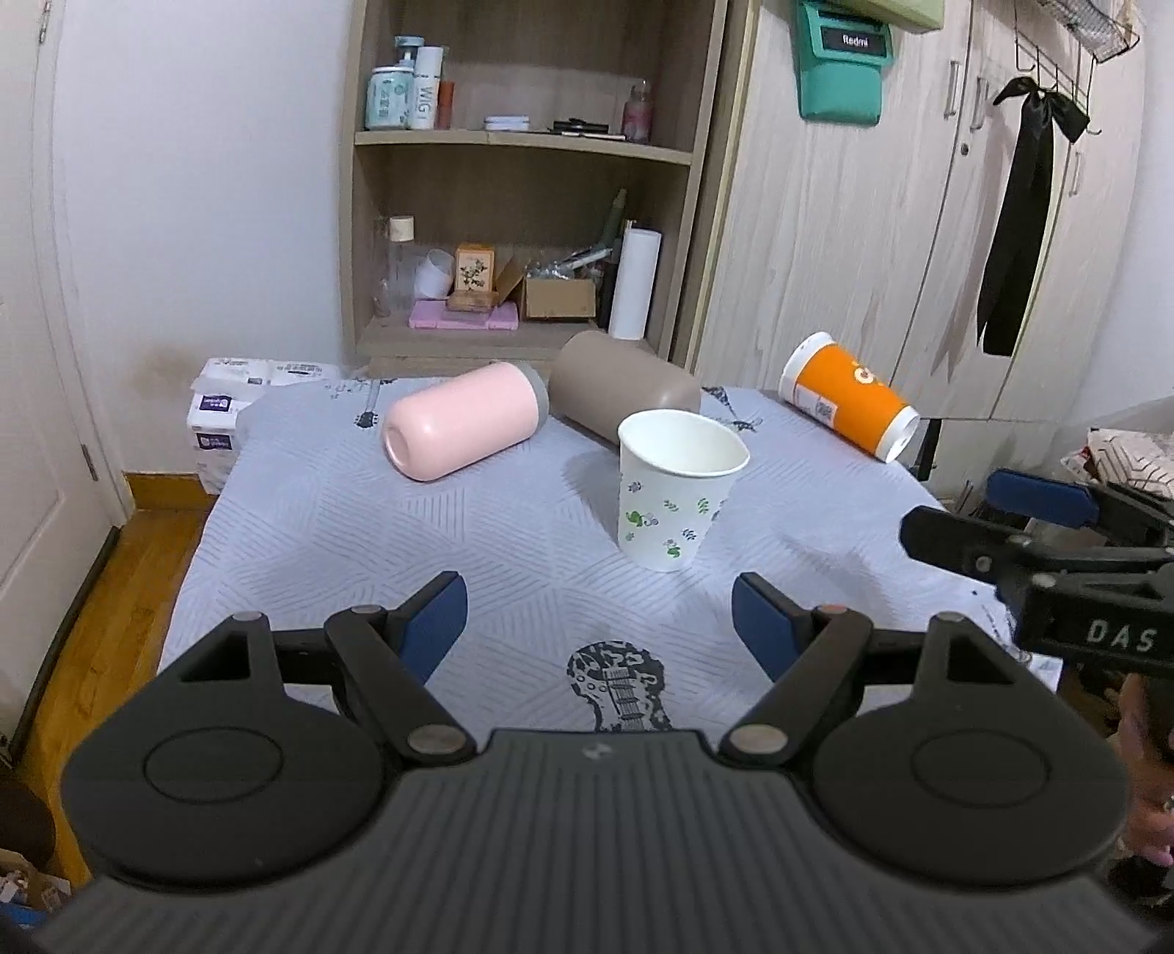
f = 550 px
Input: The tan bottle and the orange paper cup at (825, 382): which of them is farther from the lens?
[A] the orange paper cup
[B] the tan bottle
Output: A
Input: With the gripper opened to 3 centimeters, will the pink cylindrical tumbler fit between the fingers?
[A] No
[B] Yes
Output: A
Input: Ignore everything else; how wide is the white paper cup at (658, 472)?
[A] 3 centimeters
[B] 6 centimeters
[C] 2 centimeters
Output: B
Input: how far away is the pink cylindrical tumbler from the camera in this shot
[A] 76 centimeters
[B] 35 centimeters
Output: B
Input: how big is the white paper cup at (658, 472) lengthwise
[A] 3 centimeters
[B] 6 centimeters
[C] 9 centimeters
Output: C
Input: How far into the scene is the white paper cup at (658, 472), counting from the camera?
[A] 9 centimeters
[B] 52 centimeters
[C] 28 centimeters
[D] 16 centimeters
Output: C
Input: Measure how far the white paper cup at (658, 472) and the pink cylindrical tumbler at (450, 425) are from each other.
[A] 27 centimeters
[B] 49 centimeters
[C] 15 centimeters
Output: C
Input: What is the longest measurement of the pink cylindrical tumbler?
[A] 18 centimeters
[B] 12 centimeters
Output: B
